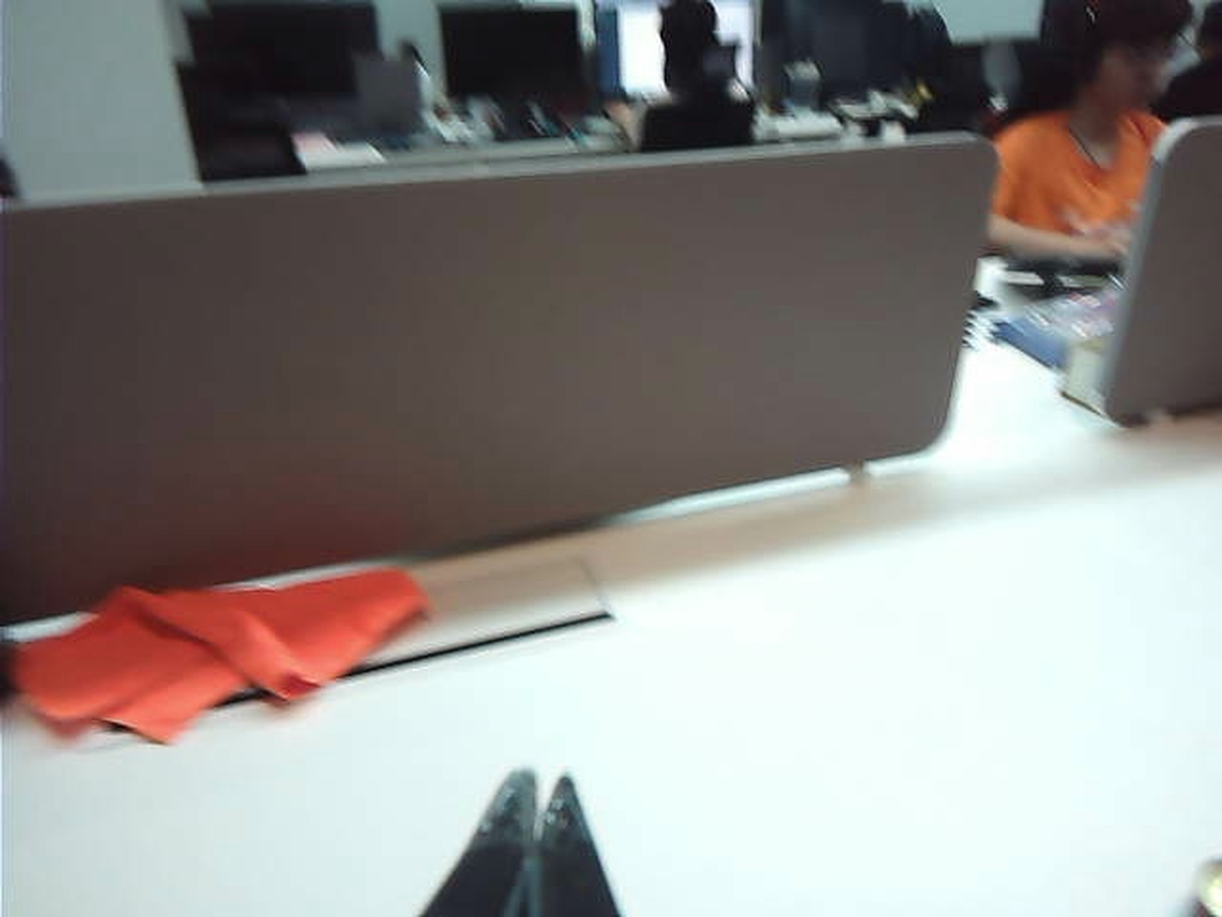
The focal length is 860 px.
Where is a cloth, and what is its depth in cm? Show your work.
Location: (149, 660)
Edges: (14, 672), (374, 648)
Size in the image = sqrt((374 - 14)^2 + (672 - 648)^2) = 361 px
True size ≈ 26.1 cm
Distance = focal length * true size / size in the image = 860 * 26.1 / 361 = 62.2 cm
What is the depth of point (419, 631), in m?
0.710
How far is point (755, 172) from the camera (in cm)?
70.9
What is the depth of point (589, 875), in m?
0.081
